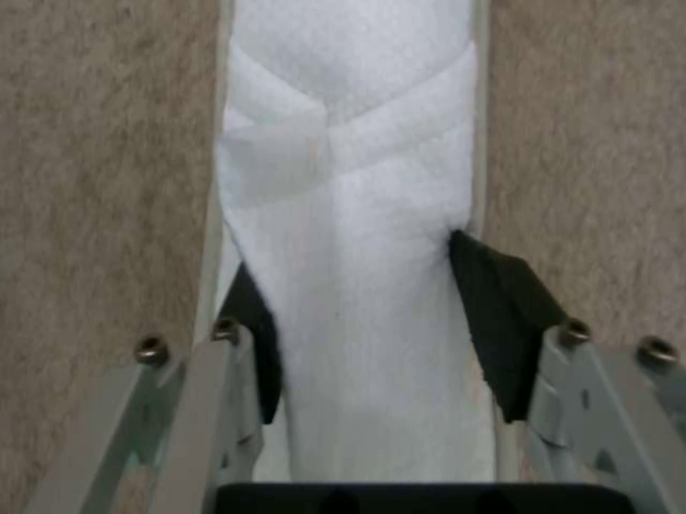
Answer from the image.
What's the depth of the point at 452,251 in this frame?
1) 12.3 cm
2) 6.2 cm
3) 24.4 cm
1
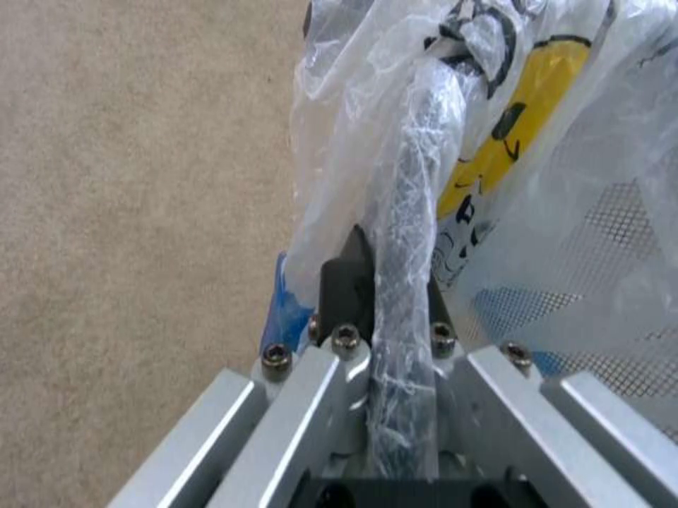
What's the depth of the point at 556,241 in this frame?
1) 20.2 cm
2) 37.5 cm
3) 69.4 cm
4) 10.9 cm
1
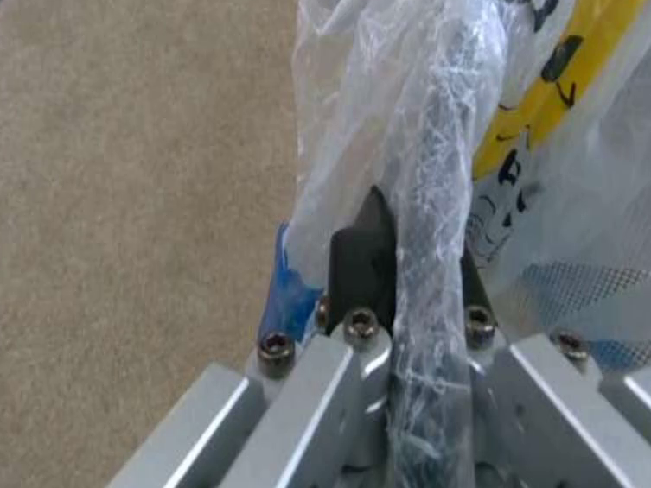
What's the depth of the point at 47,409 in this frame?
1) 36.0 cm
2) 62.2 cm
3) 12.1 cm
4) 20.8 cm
1
